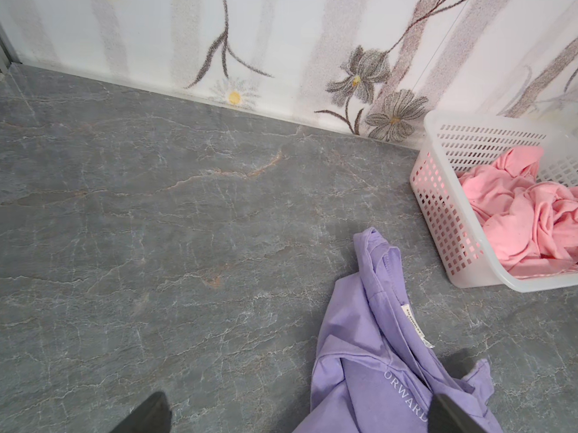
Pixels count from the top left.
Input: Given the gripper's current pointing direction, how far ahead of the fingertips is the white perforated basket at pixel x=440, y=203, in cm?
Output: roughly 34.6 centimetres
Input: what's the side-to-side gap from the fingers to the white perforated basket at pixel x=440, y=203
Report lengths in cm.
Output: right by 21.2 centimetres
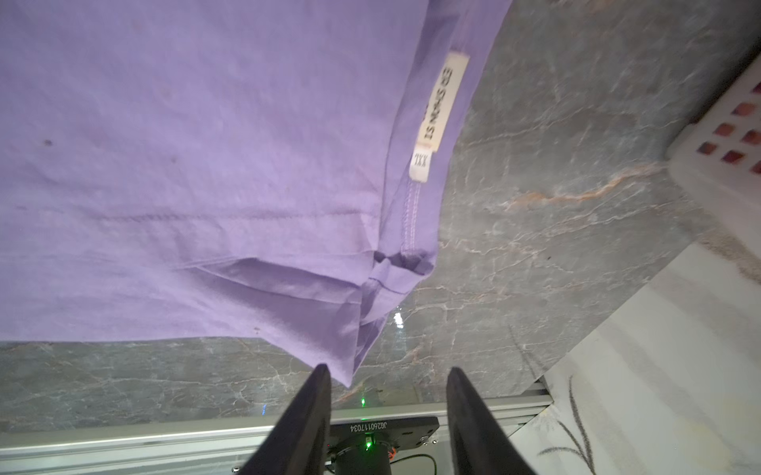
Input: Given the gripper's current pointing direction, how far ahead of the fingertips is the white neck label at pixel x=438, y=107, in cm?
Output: roughly 7.7 centimetres
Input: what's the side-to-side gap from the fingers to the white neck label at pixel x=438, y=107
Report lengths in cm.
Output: right by 2.4 centimetres
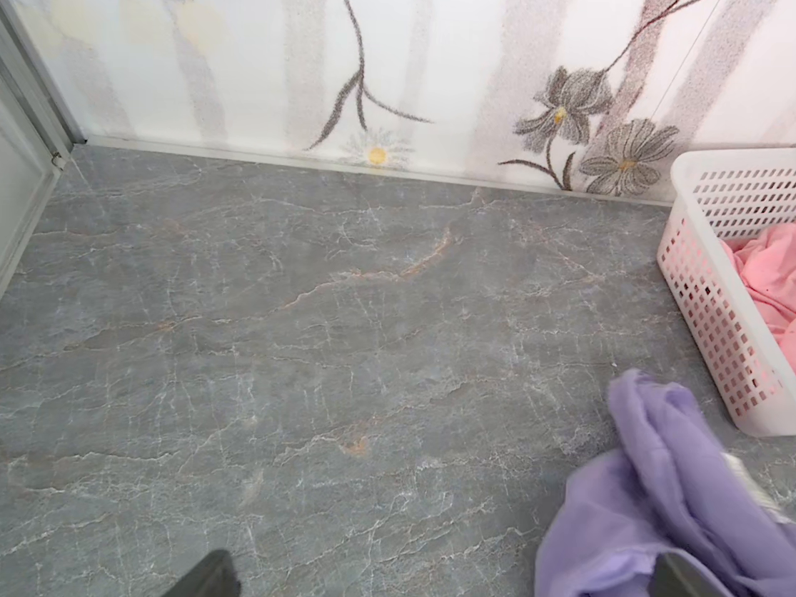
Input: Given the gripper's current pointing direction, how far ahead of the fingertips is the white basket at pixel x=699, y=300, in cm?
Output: roughly 34.3 centimetres
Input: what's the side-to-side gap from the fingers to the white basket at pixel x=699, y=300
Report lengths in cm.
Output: right by 24.6 centimetres
